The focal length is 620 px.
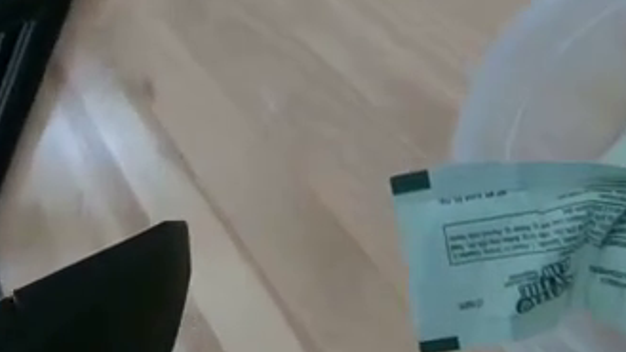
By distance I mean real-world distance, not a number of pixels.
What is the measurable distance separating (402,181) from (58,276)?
0.068 meters

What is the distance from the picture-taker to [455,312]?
124mm

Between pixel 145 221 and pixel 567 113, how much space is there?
9.92 inches

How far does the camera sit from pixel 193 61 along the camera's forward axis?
0.344 meters

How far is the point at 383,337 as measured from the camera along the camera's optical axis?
0.764 feet

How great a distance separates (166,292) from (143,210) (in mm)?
277

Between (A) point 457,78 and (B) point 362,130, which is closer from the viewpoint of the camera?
(A) point 457,78

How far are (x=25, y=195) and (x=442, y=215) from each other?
45.2 centimetres

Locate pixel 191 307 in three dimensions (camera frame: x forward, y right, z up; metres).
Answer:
(0.322, -0.061, -0.066)

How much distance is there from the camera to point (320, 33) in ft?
0.893

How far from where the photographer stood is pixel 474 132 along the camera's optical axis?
161 millimetres

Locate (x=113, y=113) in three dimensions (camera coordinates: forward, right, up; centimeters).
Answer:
(40.6, -12.9, 4.1)

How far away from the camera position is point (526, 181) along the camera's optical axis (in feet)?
0.394

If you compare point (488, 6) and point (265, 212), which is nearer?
point (488, 6)

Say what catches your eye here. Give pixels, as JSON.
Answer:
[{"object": "clear cup", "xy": [558, 4]}]

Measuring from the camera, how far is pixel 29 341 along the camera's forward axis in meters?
0.067

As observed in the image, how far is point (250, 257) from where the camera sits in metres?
0.292

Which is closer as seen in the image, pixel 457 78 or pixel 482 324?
pixel 482 324
